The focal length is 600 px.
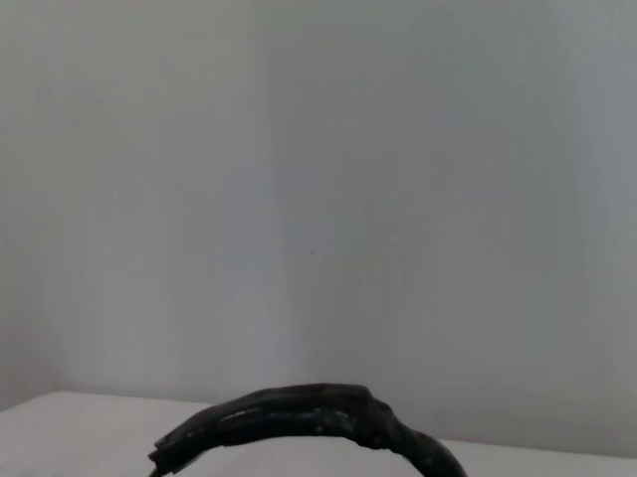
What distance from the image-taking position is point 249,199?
0.571 metres

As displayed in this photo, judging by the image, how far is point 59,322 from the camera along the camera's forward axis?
79.3 centimetres

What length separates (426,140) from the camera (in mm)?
461

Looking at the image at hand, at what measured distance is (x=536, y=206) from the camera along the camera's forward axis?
42.8cm

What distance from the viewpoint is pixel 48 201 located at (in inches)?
29.19

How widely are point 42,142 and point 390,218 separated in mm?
460

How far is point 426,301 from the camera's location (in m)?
0.492

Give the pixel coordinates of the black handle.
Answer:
[298,422]

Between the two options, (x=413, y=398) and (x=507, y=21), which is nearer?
(x=507, y=21)

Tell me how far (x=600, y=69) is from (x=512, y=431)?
277mm

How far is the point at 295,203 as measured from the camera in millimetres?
542

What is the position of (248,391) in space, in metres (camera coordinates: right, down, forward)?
(-0.080, 0.157, 0.626)

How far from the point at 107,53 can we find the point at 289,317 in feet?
1.086

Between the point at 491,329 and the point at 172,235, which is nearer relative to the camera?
the point at 491,329

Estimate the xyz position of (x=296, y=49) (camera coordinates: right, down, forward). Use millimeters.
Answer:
(-24, -159, 504)

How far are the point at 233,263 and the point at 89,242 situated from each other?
8.78 inches

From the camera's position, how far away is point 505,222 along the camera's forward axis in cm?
44.3

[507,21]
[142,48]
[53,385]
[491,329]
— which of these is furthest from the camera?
[53,385]
